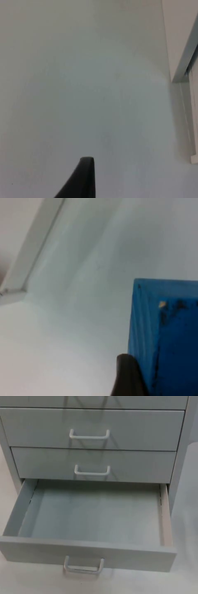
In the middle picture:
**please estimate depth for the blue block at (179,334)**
82 millimeters.

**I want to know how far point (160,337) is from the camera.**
82 millimeters.

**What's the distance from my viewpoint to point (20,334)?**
279 millimeters.

